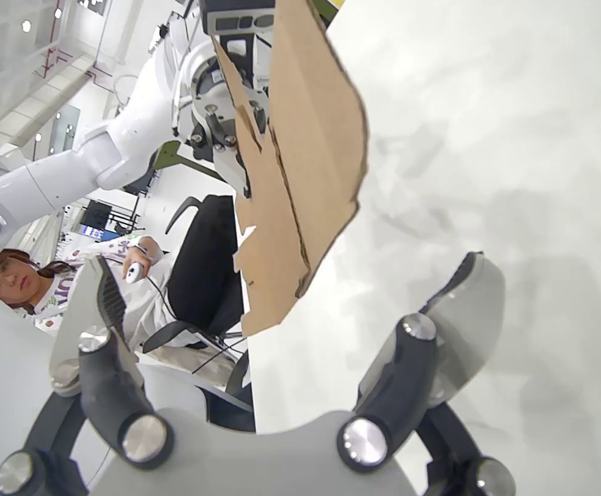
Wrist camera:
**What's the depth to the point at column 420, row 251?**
~11.2 inches

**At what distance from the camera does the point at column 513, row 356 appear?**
~8.1 inches

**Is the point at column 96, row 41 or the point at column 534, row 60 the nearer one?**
The point at column 534, row 60

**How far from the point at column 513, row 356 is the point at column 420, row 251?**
~4.4 inches

